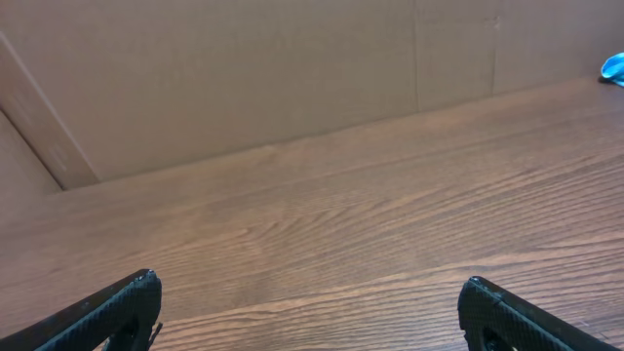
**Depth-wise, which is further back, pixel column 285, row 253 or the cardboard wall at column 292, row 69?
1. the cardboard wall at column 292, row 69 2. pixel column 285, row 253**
1.

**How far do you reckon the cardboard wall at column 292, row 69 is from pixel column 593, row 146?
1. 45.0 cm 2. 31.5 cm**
1.

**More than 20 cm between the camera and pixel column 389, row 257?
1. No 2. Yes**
2.

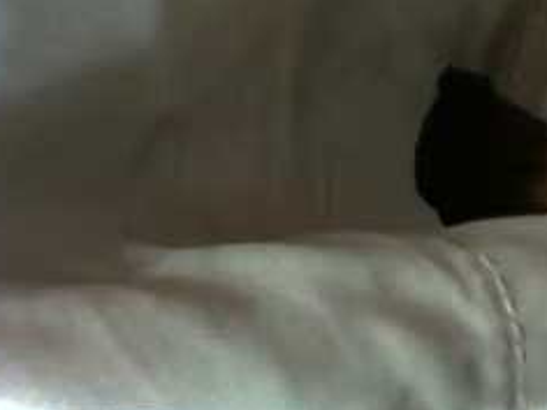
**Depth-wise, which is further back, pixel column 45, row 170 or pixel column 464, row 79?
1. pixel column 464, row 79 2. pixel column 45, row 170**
1.

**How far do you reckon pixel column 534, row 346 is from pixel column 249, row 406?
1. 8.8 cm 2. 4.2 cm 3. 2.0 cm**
2.

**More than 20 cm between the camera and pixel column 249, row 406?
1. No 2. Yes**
1.

